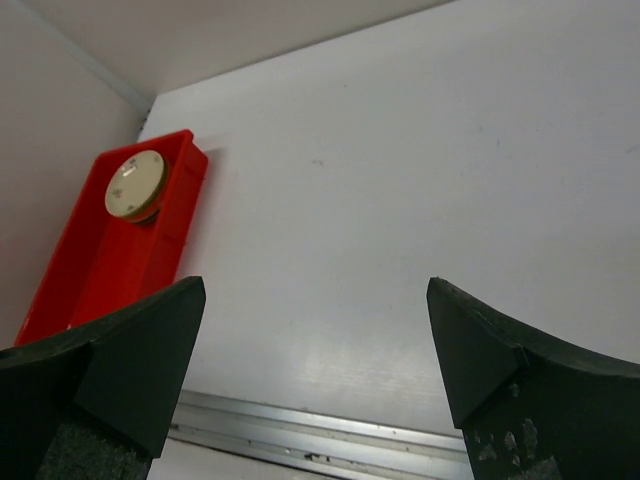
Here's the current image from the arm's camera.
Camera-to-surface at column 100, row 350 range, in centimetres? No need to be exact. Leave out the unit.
8
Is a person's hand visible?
No
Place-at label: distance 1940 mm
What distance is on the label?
1940 mm
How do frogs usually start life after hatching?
Most frogs hatch as tadpoles that live in water.
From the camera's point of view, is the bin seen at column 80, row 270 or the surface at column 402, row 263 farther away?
bin seen at column 80, row 270
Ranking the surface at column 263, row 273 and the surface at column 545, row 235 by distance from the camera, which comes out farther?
surface at column 263, row 273
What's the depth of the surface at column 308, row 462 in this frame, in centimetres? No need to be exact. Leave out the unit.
46
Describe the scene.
A mostly bare white surface is seen between two dark gripper fingers. On the left is a red open-topped bin with a round, cream-topped object in it. Pale walls rise behind and to the left, and a metallic rail runs along the near edge.
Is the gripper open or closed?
Open
